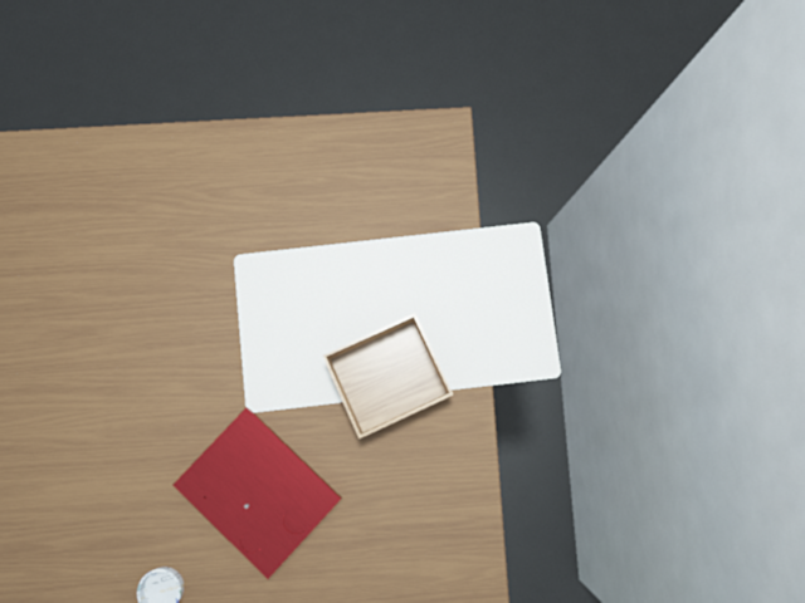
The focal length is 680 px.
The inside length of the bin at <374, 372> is 15 cm.
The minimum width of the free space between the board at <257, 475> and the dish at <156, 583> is 9 cm.
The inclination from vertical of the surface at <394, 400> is 90 deg.
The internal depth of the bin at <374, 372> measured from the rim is 8 cm.
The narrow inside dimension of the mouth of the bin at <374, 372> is 13 cm.
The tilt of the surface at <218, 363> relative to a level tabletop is 0 deg.
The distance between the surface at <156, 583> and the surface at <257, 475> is 23 cm.
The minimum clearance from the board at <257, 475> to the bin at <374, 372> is 9 cm.
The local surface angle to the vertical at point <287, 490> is 90 deg.
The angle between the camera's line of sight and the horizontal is 82 deg.
